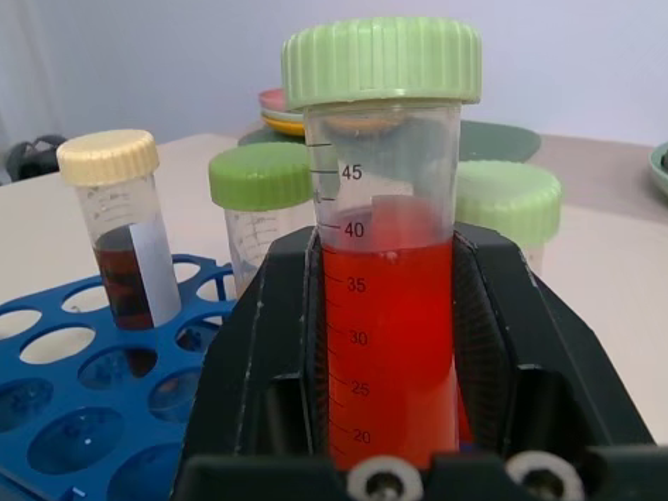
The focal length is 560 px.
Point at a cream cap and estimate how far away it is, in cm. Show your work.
Location: (112, 157)
Edge pixels: (59, 168), (156, 146)
Apparent size = √((156 − 59)² + (168 − 146)²) = 99 px
True size ≈ 3.3 cm
Depth = focal length × true size / apparent size = 560 × 3.3 / 99 = 18.7 cm
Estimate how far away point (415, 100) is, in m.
0.080
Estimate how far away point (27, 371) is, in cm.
19.2
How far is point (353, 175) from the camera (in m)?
0.087
